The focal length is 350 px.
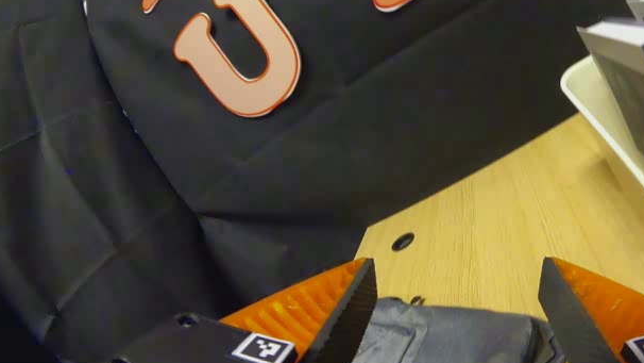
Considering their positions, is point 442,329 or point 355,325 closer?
point 355,325

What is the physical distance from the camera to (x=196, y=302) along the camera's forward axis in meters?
0.893

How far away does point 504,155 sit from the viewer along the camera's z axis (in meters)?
0.643

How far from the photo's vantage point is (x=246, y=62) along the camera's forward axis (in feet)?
2.351

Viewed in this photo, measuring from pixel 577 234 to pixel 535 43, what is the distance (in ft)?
1.341

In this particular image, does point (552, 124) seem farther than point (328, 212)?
No

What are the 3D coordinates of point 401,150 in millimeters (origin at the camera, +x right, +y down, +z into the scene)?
(169, -74, 710)

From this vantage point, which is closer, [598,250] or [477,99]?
[598,250]

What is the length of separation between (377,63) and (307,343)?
1.991 feet

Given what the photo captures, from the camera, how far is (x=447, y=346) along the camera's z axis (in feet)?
1.087

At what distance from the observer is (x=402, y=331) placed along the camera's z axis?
40.8 cm

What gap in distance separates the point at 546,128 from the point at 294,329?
679mm

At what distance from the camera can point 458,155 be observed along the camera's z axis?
675 millimetres

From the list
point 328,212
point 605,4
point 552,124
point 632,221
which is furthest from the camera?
point 328,212

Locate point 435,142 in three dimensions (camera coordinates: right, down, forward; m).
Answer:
(0.234, -0.092, 0.672)

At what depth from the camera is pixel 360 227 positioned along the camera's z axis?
2.889ft

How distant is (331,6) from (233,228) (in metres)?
0.765

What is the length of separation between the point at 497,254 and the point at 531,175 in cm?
19.8

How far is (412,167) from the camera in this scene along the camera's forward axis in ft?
2.389

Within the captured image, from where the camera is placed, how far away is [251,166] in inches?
34.65

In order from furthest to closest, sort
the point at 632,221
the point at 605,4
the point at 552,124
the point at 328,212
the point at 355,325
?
1. the point at 328,212
2. the point at 552,124
3. the point at 605,4
4. the point at 632,221
5. the point at 355,325

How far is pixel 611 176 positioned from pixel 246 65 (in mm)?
751

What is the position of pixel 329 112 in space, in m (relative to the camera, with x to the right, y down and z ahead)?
(0.014, -0.163, 0.709)
